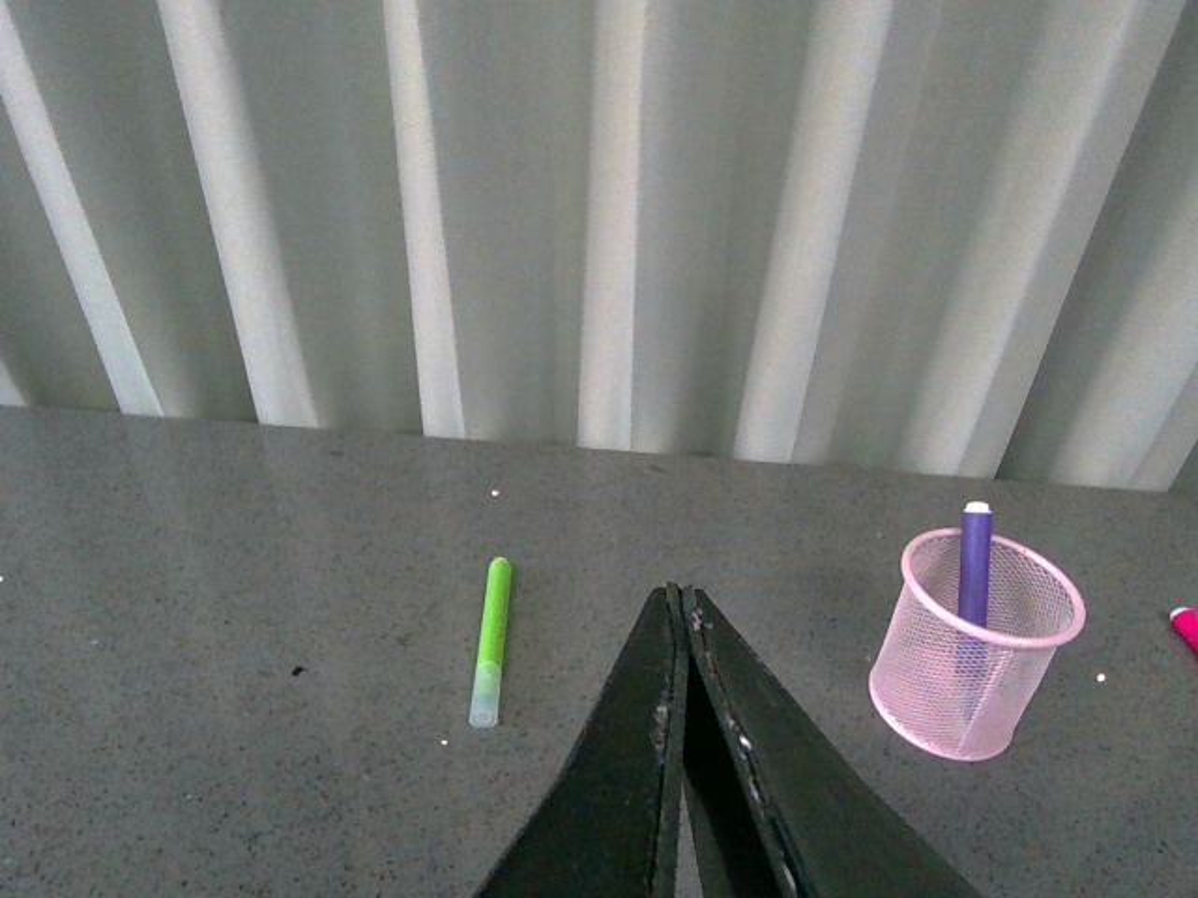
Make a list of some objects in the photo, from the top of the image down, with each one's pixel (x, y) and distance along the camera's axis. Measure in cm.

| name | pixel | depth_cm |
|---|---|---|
| purple marker | [976, 528] | 40.8 |
| pink marker | [1185, 620] | 50.4 |
| pink mesh cup | [953, 687] | 38.5 |
| green marker | [485, 696] | 42.0 |

